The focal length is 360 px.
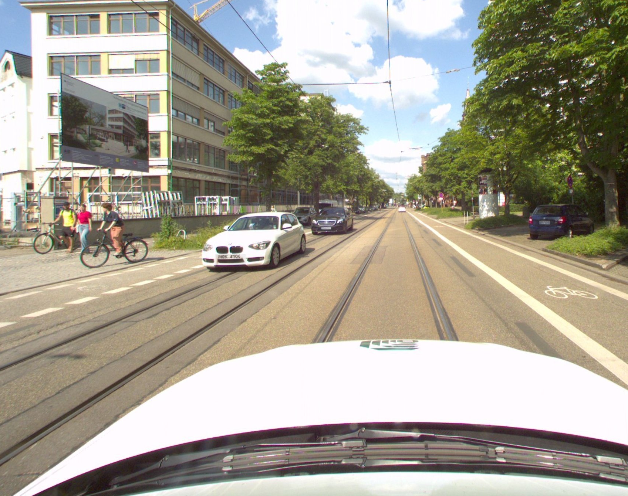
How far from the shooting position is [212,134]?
4428 cm

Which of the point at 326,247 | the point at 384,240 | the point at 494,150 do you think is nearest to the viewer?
the point at 326,247

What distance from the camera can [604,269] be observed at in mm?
7127

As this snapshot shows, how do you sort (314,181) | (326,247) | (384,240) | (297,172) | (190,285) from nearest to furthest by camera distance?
(190,285) → (326,247) → (384,240) → (297,172) → (314,181)

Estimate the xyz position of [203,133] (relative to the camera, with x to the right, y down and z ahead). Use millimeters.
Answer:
(-12002, -12819, 42444)

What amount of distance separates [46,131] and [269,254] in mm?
39882

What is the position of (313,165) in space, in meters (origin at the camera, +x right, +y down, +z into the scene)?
(0.18, -7.64, 33.73)

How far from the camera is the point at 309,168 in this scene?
113ft

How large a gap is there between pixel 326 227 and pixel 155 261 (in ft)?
29.6

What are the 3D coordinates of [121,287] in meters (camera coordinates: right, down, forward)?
(-3.72, 0.72, 8.25)

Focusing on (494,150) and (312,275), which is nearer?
(312,275)

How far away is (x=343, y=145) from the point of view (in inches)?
1331

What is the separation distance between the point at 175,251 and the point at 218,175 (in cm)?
3250

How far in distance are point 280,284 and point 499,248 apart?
8.38 m

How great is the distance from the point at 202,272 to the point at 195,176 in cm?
3443

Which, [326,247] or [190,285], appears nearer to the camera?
[190,285]

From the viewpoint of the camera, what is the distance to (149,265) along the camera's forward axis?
11.9m

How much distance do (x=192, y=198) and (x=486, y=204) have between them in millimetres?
30377

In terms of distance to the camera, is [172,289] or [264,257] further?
[264,257]

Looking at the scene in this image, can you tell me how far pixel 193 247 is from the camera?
16.2 m

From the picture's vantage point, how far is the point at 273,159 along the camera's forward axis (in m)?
26.3

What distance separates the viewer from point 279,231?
10101 mm

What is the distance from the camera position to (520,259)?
9.29 m
